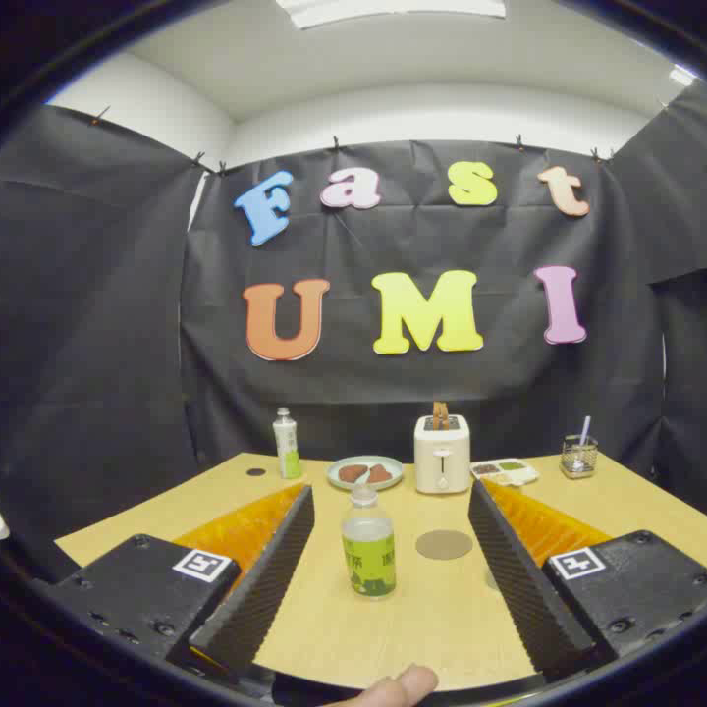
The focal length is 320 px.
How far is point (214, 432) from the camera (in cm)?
99.7
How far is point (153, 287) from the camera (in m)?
0.84
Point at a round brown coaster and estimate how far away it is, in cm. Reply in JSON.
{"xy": [444, 545], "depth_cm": 42.8}
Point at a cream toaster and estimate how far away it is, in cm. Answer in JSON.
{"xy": [443, 454], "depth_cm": 62.2}
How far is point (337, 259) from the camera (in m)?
1.03
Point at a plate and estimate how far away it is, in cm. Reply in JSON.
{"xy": [333, 477], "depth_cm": 72.2}
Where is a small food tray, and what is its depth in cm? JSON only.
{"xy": [507, 471], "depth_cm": 70.0}
